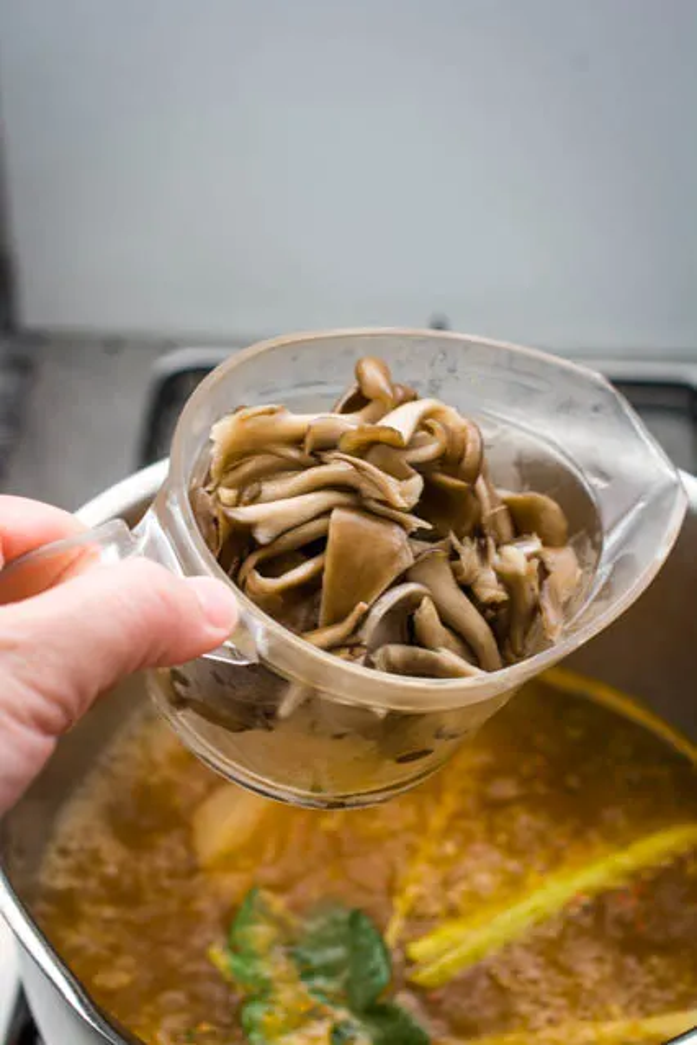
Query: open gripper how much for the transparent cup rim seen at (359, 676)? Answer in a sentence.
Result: A grasp on the transparent cup rim seen at (359, 676) requires a jaw opening of about 10.0 centimetres.
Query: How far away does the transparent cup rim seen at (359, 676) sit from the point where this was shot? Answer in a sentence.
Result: Seen from the camera, the transparent cup rim seen at (359, 676) lies at a depth of 37.7 centimetres.
